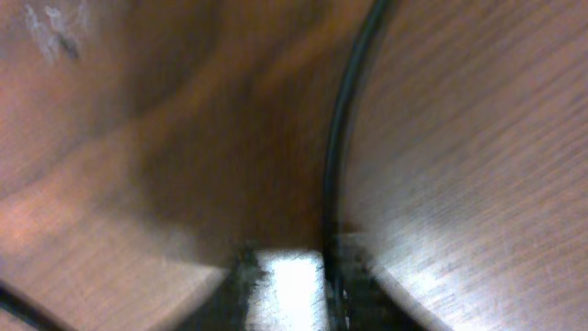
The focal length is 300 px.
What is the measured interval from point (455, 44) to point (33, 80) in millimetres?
117

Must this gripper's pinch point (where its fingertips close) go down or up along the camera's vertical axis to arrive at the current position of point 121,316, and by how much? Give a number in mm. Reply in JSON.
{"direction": "down", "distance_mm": 20}

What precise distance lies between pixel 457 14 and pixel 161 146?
8.9 cm

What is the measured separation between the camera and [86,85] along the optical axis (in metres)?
0.084

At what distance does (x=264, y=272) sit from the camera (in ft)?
0.325

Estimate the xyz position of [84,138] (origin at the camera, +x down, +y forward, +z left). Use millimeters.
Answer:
(-8, 88, 62)

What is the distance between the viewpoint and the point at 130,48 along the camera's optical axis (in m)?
0.081

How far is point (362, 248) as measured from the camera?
96 mm

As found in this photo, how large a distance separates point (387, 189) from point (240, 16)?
64 millimetres

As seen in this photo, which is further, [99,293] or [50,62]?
[99,293]

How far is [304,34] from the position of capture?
0.257ft

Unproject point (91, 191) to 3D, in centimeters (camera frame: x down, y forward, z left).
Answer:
(0.9, 9.3, 6.3)

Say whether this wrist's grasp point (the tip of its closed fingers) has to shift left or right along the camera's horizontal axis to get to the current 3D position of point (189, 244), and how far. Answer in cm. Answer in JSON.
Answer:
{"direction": "left", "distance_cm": 3.3}

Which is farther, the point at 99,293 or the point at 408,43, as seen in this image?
the point at 99,293

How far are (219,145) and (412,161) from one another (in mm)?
57

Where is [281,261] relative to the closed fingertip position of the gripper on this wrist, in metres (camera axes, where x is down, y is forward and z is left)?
(-0.003, 0.003, 0.003)

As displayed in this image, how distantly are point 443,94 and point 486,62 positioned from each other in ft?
0.043

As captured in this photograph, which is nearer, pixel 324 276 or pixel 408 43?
pixel 408 43

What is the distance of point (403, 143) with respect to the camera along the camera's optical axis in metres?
0.086

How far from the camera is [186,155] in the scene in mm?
89

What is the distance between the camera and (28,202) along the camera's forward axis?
9.5 centimetres

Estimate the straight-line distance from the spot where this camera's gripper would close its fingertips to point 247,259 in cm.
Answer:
1.4

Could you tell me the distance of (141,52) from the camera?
0.081 metres

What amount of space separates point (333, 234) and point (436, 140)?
4.2 cm

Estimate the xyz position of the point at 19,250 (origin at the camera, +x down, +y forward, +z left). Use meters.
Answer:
(0.029, 0.100, 0.092)
